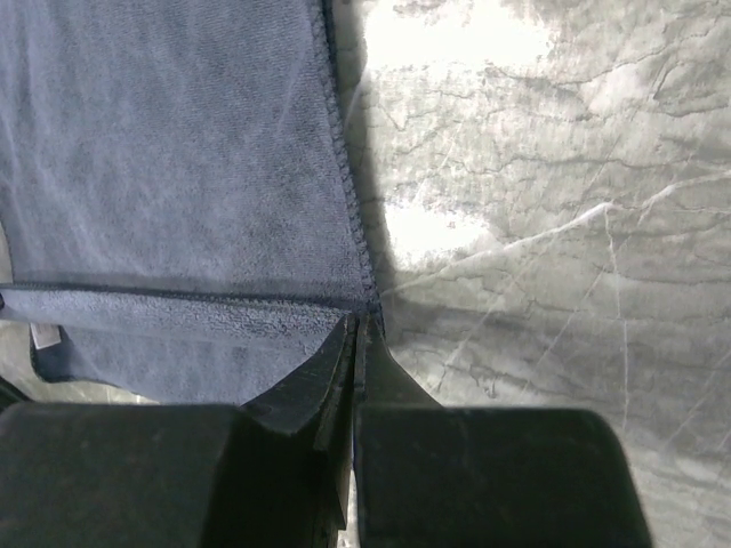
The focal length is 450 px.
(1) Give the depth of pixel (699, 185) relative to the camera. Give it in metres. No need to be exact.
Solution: Maybe 0.11 m.
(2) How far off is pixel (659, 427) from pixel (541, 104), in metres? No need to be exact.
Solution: approx 0.10 m
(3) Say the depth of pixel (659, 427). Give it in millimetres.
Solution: Somewhere near 130 mm.
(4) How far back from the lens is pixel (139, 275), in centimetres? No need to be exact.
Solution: The camera is 24 cm from pixel (139, 275).
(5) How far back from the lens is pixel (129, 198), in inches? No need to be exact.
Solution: Roughly 9 in from the viewpoint.
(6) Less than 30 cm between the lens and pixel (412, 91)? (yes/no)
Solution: yes
